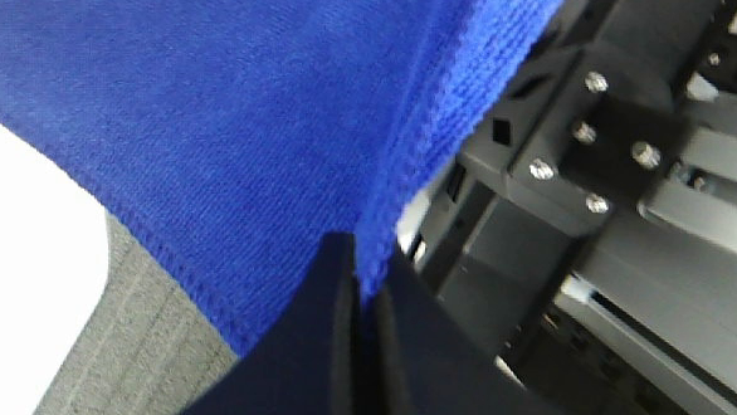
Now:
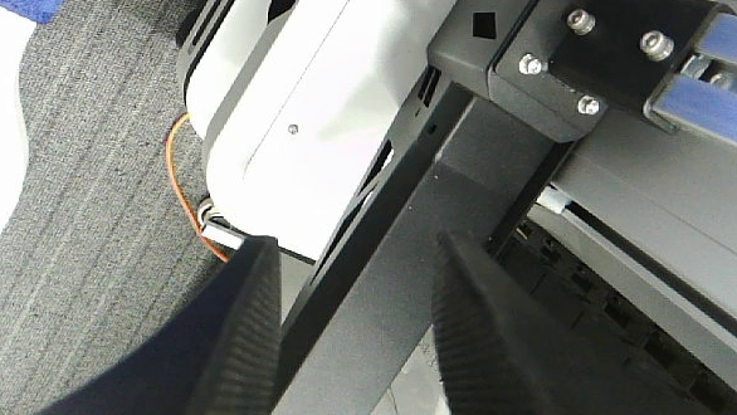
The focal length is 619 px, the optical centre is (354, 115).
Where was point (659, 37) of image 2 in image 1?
[646, 145]
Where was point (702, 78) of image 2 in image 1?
[689, 184]
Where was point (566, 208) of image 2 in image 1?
[592, 298]
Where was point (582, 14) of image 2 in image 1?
[585, 126]
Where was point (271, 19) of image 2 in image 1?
hidden
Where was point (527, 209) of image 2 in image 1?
[553, 299]
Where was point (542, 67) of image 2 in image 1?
[552, 171]
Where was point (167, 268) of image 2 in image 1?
[205, 363]
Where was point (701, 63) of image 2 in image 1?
[686, 170]
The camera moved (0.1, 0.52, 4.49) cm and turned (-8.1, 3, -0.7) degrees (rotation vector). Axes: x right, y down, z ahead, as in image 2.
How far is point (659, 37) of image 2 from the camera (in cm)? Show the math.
Same point in image 1: (646, 145)
Lens distortion: small
With the camera's turn undone = (646, 145) rotated by (8.1, -3, 0.7) degrees = (608, 61)
Disparity in x = 608 − 659 = -51 px
Pixels from centre = 608 − 354 = 254 px
Depth = (focal length × move right − pixels from centre × move ahead) ÷ disparity = (619 × 0.1 − 254 × 4.49) ÷ (-51) = (61.9 − 1140.46) ÷ (-51) = -1078.56 ÷ (-51) = 21.1 cm
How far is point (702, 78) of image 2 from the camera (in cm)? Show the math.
Same point in image 1: (689, 184)
Lens distortion: small
With the camera's turn undone = (689, 184) rotated by (8.1, -3, 0.7) degrees = (646, 99)
Disparity in x = 646 − 702 = -56 px
Pixels from centre = 646 − 354 = 292 px
Depth = (focal length × move right − pixels from centre × move ahead) ÷ disparity = (619 × 0.1 − 292 × 4.49) ÷ (-56) = (61.9 − 1311.08) ÷ (-56) = -1249.18 ÷ (-56) = 22.3 cm
